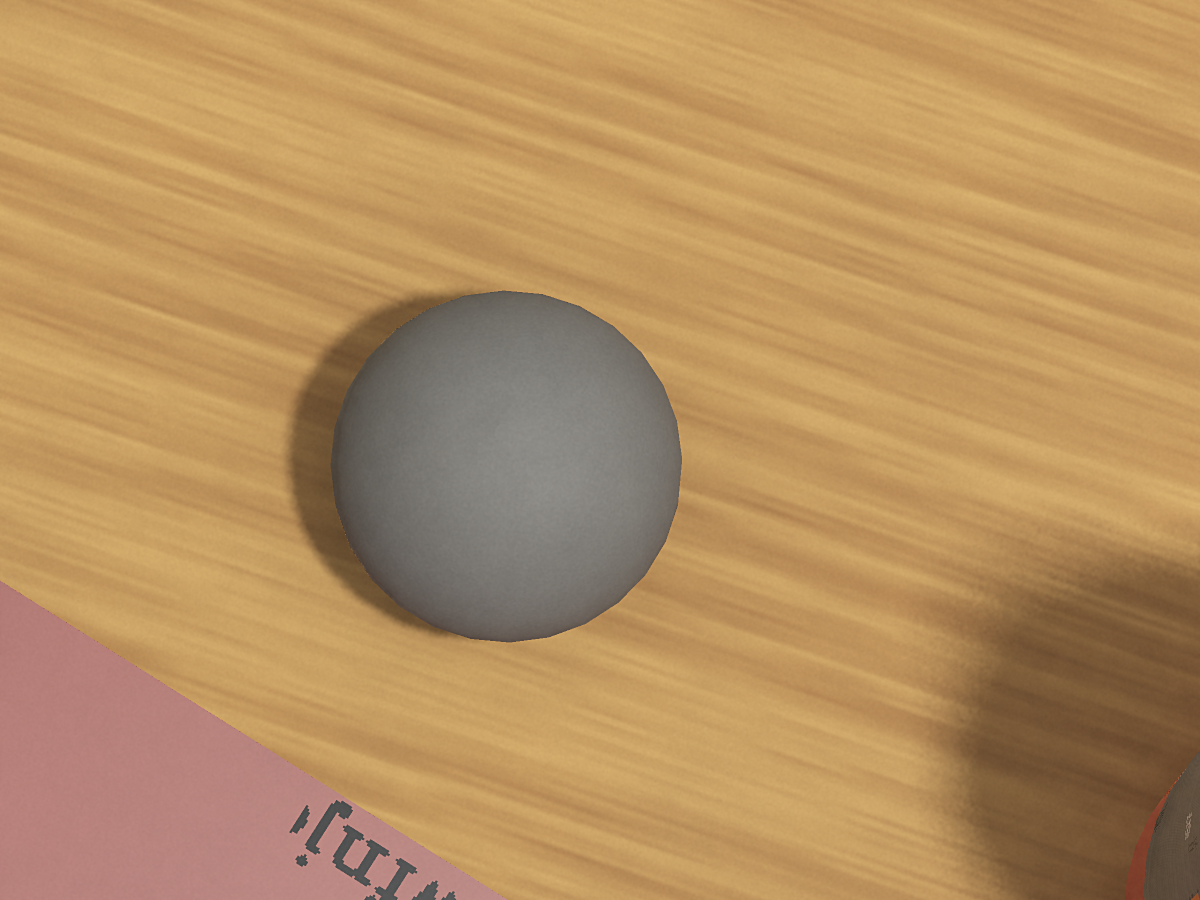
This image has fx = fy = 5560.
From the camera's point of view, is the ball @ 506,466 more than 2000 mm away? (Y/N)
N.
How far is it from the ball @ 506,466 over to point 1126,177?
155 mm.
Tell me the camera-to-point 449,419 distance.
1025 mm.
